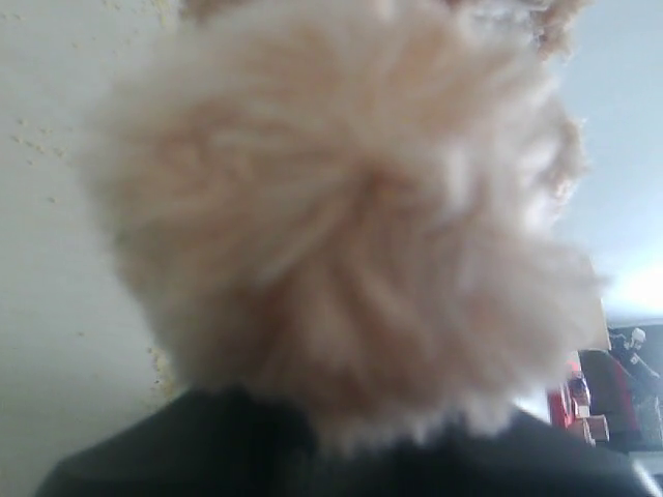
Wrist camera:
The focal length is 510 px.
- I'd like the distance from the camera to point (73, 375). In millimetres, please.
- 208 millimetres
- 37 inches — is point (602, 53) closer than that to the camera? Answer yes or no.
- yes
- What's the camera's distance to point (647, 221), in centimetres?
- 109.0 centimetres
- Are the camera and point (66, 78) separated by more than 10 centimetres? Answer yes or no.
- yes
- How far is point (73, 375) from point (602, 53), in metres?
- 0.629 metres
